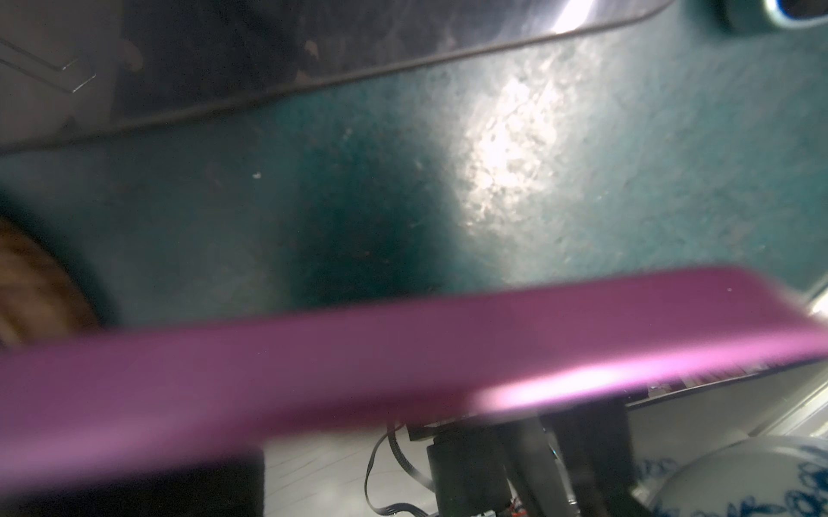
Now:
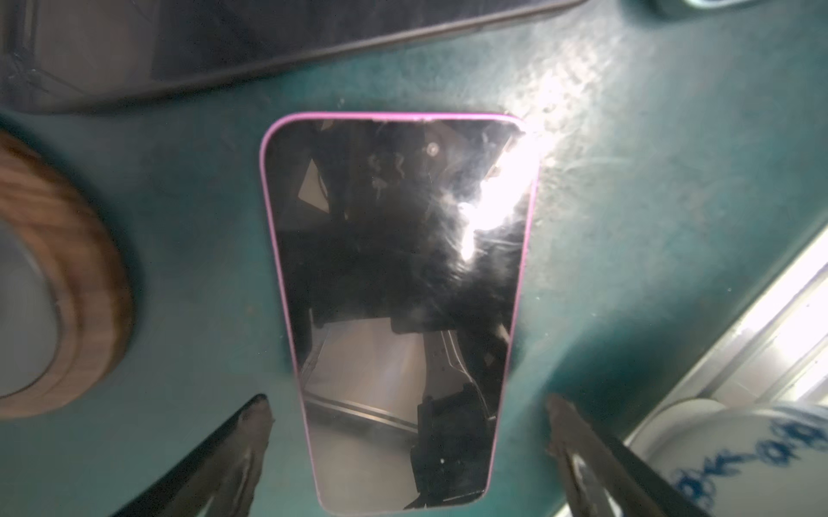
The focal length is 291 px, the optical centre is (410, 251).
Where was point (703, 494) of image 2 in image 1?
out of view
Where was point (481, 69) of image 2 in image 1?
[513, 94]
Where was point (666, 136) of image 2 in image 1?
[714, 167]
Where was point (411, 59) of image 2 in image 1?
[432, 82]
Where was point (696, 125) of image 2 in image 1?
[748, 155]
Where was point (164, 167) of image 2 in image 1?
[136, 210]
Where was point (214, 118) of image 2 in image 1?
[194, 153]
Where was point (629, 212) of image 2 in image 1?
[664, 248]
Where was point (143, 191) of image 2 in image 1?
[114, 237]
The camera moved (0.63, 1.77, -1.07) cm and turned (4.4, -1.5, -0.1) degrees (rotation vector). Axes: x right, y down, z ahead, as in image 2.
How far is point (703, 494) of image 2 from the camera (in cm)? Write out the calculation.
In image 1: out of view, so can't triangulate
Estimated depth ~ 8.5 cm
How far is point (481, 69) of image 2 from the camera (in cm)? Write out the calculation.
In image 1: (513, 94)
Lens distortion: small, but non-square pixels can throw off triangulation
Estimated depth ~ 7.9 cm
